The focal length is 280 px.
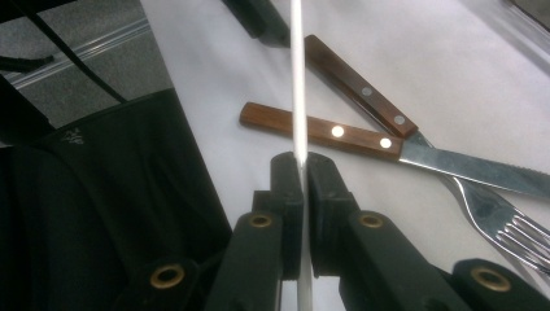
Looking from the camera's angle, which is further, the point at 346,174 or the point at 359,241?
the point at 346,174

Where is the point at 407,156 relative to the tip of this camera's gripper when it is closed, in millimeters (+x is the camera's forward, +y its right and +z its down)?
(45, 66, -6)

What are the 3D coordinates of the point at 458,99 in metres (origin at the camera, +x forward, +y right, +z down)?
(0.178, 0.117, -0.036)

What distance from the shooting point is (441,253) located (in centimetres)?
14.4

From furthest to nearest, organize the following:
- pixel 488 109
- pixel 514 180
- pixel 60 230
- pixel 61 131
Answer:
pixel 61 131, pixel 60 230, pixel 488 109, pixel 514 180

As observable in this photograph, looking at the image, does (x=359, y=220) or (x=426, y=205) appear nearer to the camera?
(x=359, y=220)

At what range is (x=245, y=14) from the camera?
0.455ft

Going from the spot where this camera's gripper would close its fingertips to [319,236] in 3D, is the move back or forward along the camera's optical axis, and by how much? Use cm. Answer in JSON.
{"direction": "back", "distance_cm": 3.7}

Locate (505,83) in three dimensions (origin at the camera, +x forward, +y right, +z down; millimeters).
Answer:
(179, 148, -46)

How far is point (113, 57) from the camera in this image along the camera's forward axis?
1.09 metres

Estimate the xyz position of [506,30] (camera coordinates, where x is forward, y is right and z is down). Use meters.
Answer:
(0.195, 0.162, -0.087)

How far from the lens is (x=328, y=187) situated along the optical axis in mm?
79

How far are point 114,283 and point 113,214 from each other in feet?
0.18

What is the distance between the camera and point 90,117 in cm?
32.6

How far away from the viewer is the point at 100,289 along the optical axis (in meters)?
0.19

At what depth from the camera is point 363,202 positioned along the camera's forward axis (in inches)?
6.20

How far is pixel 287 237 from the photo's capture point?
7.3 centimetres

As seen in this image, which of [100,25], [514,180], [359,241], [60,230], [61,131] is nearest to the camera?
[359,241]

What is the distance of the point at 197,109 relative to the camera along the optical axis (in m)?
0.19

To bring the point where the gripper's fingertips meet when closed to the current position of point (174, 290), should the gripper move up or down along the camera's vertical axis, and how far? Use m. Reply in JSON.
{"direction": "down", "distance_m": 0.018}

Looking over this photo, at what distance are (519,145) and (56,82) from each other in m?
1.36

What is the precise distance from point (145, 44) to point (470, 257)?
4.040ft

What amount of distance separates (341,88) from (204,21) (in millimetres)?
127

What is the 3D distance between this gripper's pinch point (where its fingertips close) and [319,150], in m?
0.06

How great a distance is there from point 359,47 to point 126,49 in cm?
115.5

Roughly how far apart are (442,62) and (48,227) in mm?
305

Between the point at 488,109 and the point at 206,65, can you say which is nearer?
the point at 488,109
